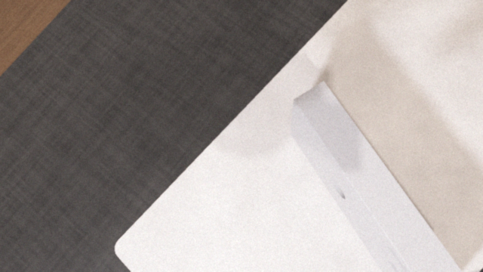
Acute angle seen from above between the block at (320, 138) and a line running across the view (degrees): 59
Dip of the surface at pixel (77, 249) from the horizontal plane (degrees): 0
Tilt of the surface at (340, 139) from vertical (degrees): 90
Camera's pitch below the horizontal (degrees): 75
